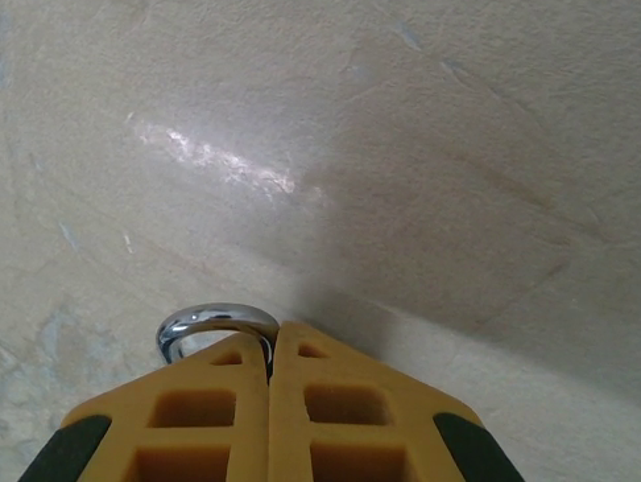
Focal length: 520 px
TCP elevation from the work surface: 20 millimetres
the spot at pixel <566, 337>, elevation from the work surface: 0 millimetres
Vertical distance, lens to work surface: 90 millimetres
